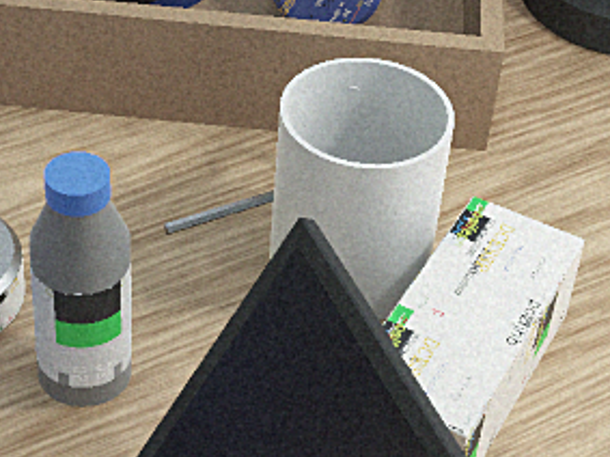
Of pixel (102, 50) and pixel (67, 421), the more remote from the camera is pixel (102, 50).
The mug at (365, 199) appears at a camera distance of 79.9cm.
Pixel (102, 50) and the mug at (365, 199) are 22.4cm apart.
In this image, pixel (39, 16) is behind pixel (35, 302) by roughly 15.4cm.
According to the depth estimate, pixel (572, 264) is 82.5cm from the camera.
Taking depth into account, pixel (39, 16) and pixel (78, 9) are 2.3cm apart.
